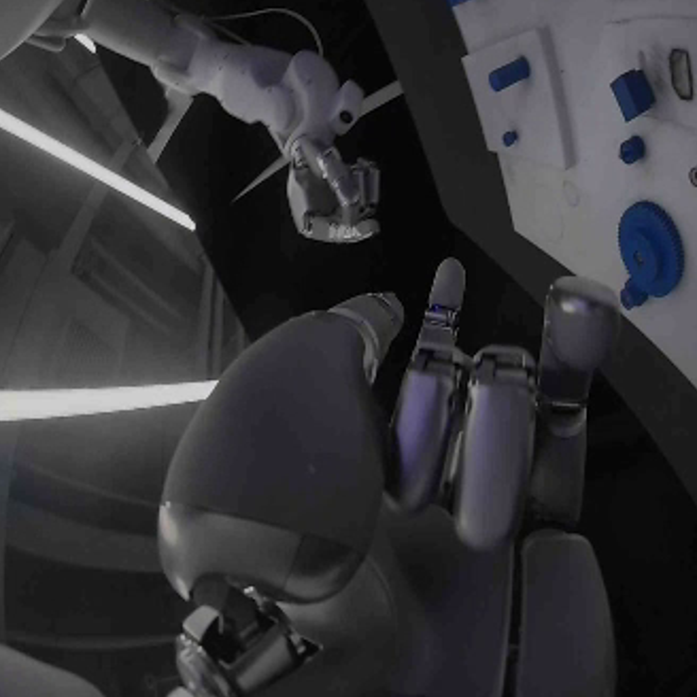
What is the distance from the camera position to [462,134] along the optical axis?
0.44 meters

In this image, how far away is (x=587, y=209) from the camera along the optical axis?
211 mm

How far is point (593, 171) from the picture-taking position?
0.583 feet

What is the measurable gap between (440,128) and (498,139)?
27.4 centimetres

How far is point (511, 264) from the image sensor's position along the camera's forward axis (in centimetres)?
49.6

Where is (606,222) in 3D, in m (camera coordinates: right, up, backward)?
(0.237, 0.090, -0.190)

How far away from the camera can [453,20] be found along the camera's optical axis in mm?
266

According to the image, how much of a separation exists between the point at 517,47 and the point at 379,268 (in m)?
0.96

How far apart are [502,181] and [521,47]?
0.23 m

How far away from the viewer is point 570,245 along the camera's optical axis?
269 mm

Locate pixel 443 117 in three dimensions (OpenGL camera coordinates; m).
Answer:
(0.185, 0.364, -0.481)

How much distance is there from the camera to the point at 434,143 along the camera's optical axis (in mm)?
598

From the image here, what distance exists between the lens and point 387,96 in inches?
49.36

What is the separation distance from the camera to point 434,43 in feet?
1.14

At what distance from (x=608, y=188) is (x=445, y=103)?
36.7cm

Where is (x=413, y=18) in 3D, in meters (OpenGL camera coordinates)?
(0.105, 0.444, -0.353)
